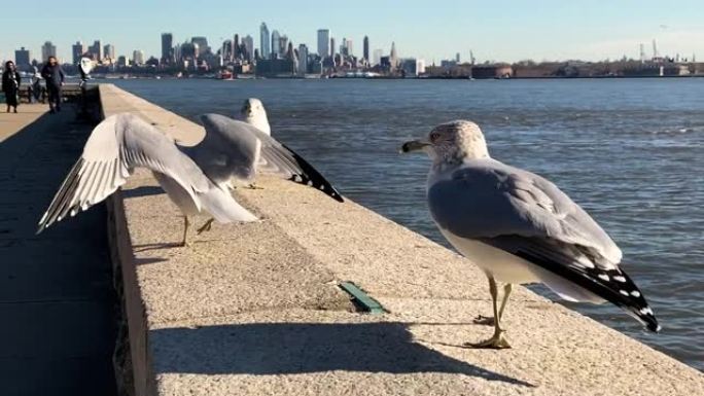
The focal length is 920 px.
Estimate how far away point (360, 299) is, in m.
3.811
